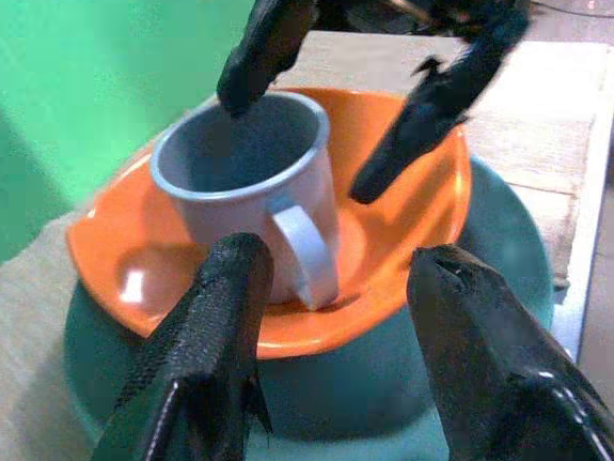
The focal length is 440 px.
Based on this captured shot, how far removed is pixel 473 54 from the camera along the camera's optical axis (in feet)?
0.474

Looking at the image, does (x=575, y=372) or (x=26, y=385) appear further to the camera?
(x=26, y=385)

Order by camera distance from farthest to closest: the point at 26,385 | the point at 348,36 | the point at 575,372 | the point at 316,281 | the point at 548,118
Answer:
the point at 348,36
the point at 548,118
the point at 26,385
the point at 316,281
the point at 575,372

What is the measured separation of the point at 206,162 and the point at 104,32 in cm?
18.0

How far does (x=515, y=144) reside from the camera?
0.312m

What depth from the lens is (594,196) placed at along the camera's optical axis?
0.268m

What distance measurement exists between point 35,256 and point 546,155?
361mm

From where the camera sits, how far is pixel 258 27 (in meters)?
0.171

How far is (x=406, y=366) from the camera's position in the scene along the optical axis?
196 millimetres

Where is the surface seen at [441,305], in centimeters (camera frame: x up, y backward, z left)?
(-1.4, -8.2, -2.5)

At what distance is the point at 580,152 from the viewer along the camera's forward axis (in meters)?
0.297

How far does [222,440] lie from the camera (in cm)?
6.5

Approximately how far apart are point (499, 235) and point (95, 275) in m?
0.190

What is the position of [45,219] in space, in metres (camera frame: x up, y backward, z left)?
(0.008, -0.323, 0.195)

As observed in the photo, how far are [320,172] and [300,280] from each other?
0.047m

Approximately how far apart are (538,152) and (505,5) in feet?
0.627

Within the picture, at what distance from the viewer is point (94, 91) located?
0.333 meters

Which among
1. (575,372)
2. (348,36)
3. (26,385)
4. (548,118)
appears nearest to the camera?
(575,372)

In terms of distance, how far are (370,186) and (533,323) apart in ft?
0.388

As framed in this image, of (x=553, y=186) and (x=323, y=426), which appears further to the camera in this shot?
(x=553, y=186)

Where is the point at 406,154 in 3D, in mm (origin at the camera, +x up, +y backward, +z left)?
(29, -168, -38)

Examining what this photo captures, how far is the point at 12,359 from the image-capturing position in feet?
0.795

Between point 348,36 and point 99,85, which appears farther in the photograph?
point 348,36
